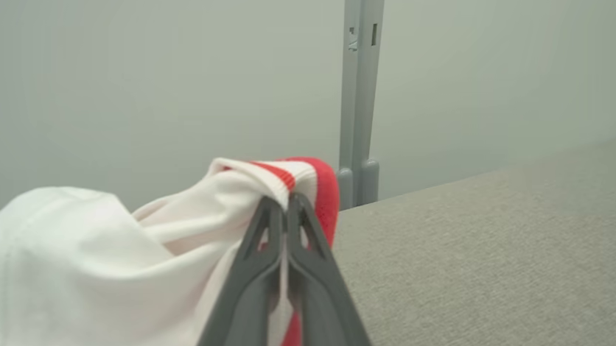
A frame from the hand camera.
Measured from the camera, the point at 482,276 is 31.8 centimeters away.
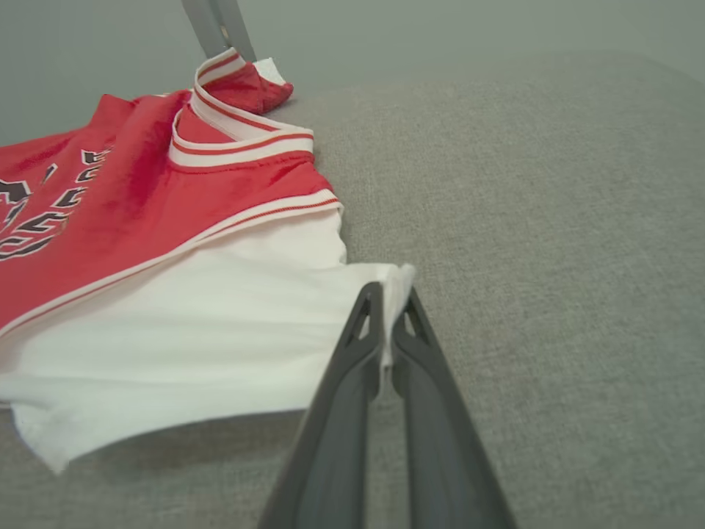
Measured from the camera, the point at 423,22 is 56.5 centimeters away.
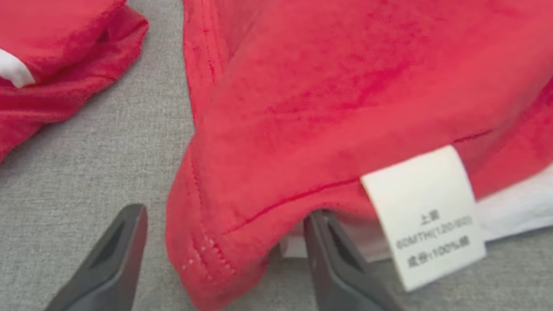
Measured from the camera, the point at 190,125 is 16.8 centimeters away.
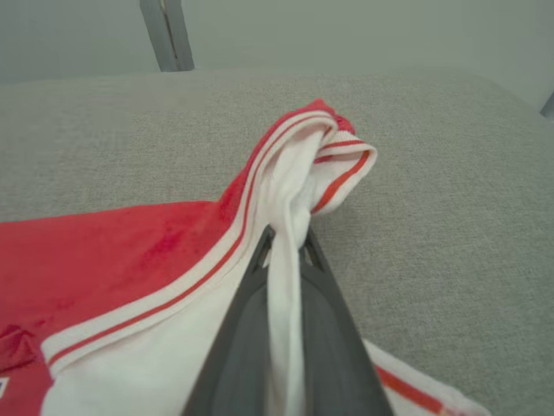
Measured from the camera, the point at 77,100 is 27.5 centimeters away.
